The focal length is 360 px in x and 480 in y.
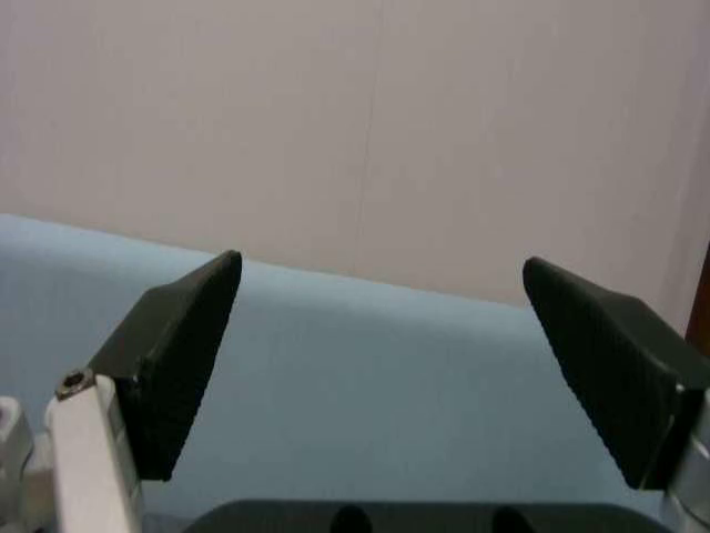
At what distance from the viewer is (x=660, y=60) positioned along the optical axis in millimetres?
762

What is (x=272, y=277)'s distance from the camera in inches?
26.58

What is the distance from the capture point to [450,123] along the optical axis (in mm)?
754

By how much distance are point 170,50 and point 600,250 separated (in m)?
0.96

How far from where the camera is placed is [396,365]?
693 millimetres

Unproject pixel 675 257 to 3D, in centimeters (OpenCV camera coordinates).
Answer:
(75.5, -2.0, 83.2)

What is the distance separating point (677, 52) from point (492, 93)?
406 mm

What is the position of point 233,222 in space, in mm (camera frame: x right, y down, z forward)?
(-248, -72, 755)

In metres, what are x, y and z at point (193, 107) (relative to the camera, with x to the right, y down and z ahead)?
(-0.311, -0.237, 0.705)

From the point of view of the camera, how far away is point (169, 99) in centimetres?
69.9

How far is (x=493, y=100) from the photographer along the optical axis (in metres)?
0.75

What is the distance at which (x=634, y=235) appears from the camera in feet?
2.67

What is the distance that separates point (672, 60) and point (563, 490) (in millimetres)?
722

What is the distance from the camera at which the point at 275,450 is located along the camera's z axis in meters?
0.71

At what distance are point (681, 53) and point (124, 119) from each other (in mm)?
1156

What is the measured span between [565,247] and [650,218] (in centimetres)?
20.6

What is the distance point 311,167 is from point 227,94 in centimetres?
19.1

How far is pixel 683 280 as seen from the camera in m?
0.84
